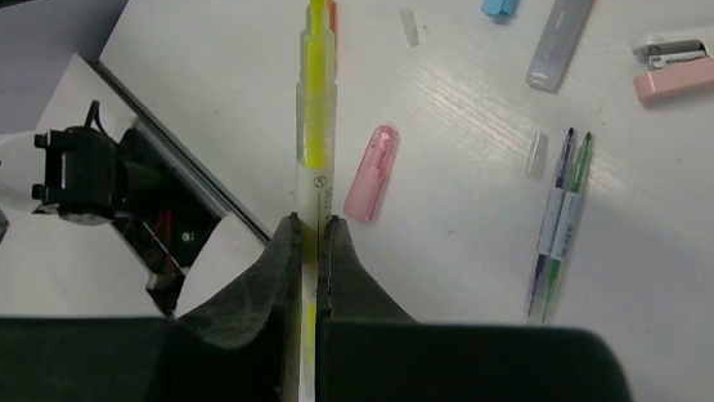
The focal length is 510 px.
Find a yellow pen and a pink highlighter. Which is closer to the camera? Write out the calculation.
Yellow pen: pixel (317, 85), depth ≈ 12.1 cm
Pink highlighter: pixel (366, 193), depth ≈ 43.5 cm
Depths: 12.1 < 43.5
Closer: yellow pen
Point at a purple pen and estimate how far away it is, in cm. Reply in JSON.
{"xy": [557, 193], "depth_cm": 36.0}
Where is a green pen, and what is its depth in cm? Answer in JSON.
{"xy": [569, 219], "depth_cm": 35.5}
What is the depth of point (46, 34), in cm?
69.1
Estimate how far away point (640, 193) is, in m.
0.336
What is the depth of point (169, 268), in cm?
56.4
